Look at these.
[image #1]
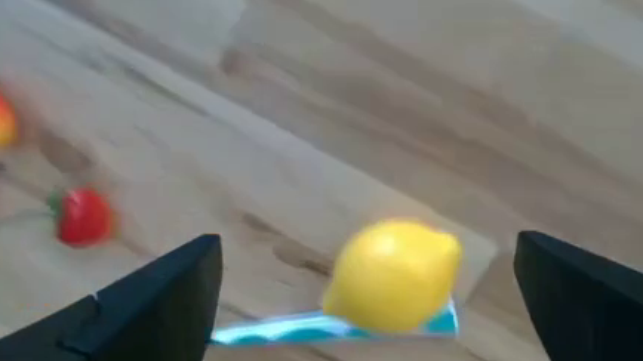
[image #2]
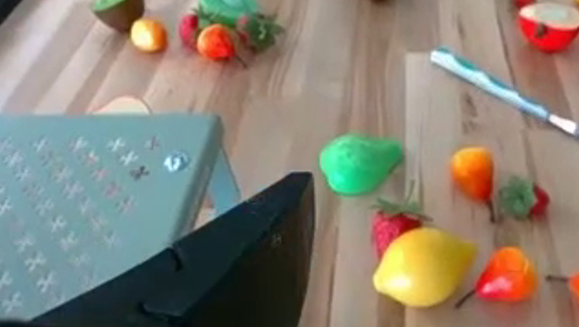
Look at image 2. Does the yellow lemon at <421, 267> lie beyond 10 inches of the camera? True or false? true
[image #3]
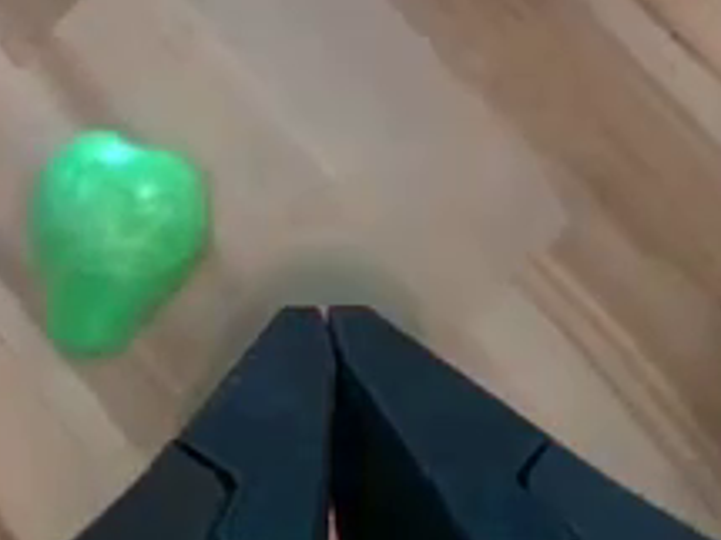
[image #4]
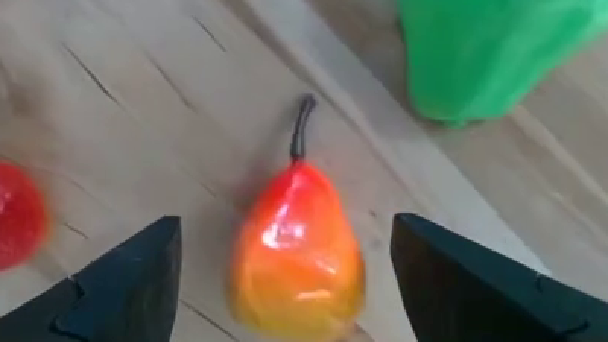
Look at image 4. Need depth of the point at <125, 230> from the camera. Its depth is about 4.7 inches.
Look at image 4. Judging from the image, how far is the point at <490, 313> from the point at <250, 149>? Straight line: 2.4 inches.
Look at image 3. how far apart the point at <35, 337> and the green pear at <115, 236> It's about 1.8 inches.
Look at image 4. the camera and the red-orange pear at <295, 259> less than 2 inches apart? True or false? false
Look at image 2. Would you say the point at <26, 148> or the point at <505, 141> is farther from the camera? The point at <505, 141>, I'd say.
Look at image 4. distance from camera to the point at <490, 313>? Looks like 3.0 inches.
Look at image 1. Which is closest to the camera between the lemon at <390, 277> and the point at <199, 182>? The lemon at <390, 277> is nearer the lens.
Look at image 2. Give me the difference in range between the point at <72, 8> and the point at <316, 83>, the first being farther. Something like 5.7 inches.
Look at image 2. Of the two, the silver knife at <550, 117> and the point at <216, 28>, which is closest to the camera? Looks like the silver knife at <550, 117>.
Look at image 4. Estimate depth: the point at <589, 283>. Around 5.2 inches.
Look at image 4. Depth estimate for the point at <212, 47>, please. About 4.2 inches from the camera.
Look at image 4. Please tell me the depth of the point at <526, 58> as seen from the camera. About 3.9 inches from the camera.
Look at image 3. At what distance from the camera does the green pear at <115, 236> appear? That's 10.9 inches.
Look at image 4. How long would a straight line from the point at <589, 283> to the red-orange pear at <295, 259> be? That's roughly 3.1 inches.
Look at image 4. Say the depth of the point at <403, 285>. 4.0 inches from the camera.
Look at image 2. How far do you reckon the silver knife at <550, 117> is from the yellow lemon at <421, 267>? 7.3 inches
